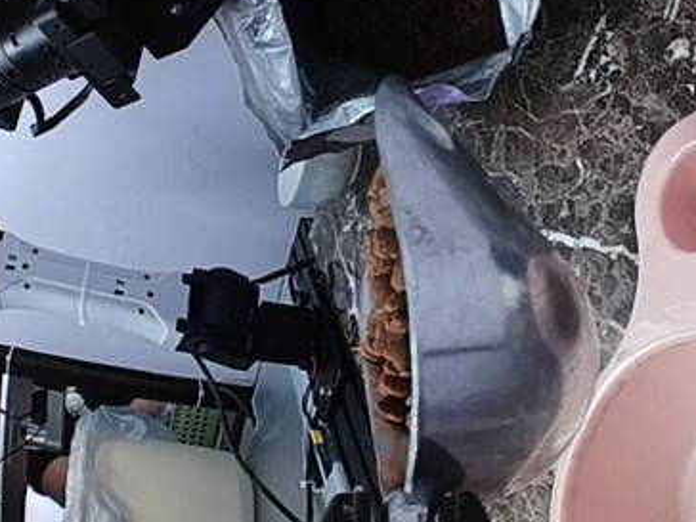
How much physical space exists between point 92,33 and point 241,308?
0.403 metres

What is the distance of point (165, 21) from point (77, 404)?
0.889 metres

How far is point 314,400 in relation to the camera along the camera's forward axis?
2.134ft

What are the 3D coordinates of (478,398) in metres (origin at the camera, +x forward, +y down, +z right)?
(0.093, 0.020, 0.019)

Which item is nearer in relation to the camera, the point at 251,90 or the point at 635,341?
the point at 635,341

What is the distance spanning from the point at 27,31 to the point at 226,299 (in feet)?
1.236

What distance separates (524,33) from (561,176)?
0.120 meters

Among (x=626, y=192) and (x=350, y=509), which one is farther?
(x=626, y=192)

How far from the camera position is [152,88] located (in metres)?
0.741

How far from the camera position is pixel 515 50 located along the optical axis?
24.3 centimetres

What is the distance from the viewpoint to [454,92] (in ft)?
0.852

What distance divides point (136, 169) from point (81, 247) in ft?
0.439

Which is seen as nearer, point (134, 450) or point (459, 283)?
point (459, 283)

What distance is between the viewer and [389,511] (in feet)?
0.290

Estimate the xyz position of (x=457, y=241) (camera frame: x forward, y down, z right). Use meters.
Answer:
(0.098, -0.003, 0.017)

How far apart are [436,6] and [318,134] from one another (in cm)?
17.4

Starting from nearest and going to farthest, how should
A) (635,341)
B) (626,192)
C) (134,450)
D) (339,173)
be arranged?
(635,341) < (626,192) < (339,173) < (134,450)

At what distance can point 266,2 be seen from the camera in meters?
0.293

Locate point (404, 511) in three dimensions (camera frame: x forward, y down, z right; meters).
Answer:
(0.087, 0.035, 0.007)

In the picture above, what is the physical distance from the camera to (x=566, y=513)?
0.218 m

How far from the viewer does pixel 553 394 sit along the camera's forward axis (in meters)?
0.097

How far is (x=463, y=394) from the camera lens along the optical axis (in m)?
0.092

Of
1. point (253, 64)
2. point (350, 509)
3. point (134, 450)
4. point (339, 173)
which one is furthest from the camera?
point (134, 450)
